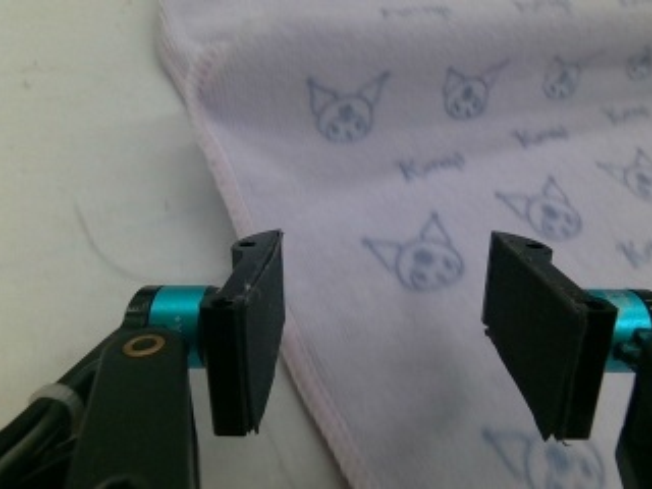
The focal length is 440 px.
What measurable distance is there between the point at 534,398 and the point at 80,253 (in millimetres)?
114

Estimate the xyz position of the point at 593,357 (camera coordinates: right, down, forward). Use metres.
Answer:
(0.041, 0.018, 0.066)

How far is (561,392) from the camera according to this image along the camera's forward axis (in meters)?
0.07

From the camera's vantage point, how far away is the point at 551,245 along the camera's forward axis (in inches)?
5.68

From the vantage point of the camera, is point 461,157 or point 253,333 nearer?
point 253,333

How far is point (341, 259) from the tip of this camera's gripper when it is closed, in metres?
0.01

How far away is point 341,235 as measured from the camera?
0.12 m

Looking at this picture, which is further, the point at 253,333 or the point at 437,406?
the point at 437,406

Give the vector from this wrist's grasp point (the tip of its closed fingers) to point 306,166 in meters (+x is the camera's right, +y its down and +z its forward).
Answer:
(-0.020, -0.032, 0.028)

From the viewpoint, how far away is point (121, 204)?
0.13 m

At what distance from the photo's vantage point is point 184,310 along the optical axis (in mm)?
76

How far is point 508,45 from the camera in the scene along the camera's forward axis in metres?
0.17

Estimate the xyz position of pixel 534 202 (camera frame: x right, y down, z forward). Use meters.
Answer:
(0.076, -0.015, 0.158)

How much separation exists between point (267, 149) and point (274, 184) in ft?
0.05

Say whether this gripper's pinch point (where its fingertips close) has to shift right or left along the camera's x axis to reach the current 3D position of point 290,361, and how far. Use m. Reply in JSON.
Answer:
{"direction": "left", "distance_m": 0.022}

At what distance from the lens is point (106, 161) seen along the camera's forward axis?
13.9 centimetres

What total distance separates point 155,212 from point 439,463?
100 mm

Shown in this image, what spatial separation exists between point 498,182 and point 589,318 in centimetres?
10.4

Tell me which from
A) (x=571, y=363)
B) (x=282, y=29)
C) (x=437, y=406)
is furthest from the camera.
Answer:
(x=282, y=29)

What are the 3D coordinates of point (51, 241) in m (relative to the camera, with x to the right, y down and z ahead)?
(-0.074, -0.001, 0.121)

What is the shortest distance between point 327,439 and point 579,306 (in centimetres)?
6.3

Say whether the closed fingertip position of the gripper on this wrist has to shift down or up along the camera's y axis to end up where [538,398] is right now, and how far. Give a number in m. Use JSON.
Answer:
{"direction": "down", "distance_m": 0.019}

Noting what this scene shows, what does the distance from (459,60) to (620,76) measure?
0.313 feet

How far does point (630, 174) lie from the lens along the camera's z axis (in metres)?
0.18

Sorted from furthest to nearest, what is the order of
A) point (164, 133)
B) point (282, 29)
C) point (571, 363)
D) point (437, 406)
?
1. point (164, 133)
2. point (282, 29)
3. point (437, 406)
4. point (571, 363)

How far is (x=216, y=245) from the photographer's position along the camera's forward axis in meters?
0.13

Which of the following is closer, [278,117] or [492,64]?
[278,117]
